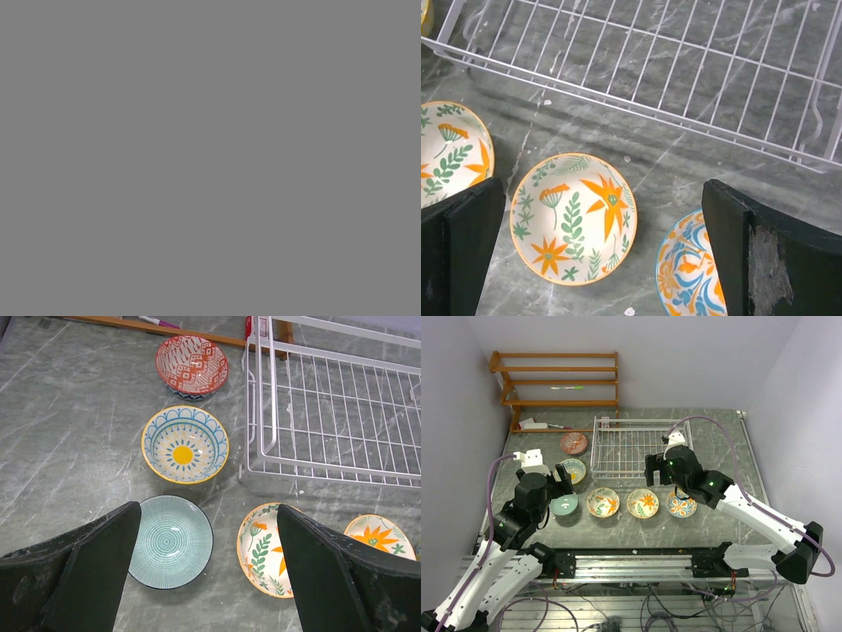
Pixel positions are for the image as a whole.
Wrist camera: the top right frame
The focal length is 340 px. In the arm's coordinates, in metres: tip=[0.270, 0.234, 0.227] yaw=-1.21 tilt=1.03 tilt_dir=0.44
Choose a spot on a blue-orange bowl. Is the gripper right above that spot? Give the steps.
Blue-orange bowl: at (694, 279)
Where the gripper would land: (639, 188)
Gap right in the image: about 0.055 m
Gap up in the image: about -0.091 m
Image right, in the arm's axes = (cos(yaw), sin(yaw)) = (cos(-1.21), sin(-1.21)) = (0.353, -0.936)
Image up, in the arm's axes = (-sin(yaw), cos(yaw)) = (0.936, 0.353)
Move = gap right * image right + gap up * image up = 0.055 * (0.353, -0.936) + (-0.091) * (0.936, 0.353) = (-0.066, -0.084) m
Target = tip + move = (0.270, 0.234) + (-0.066, -0.084) = (0.204, 0.150) m
Distance to move = sqrt((-0.066)^2 + (-0.084)^2) = 0.107 m
Lined up (within 0.02 m)? 0.107 >= 0.02, so no
